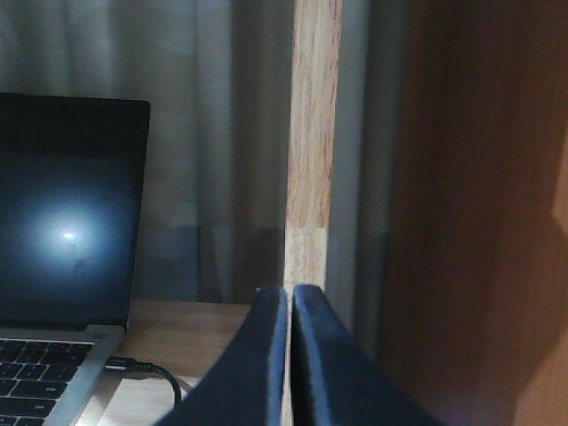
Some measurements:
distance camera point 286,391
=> 0.145 metres
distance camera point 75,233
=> 0.512 metres
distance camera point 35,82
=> 0.589 metres
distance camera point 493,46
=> 0.410 metres
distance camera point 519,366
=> 0.378 metres
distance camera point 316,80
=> 0.225 metres
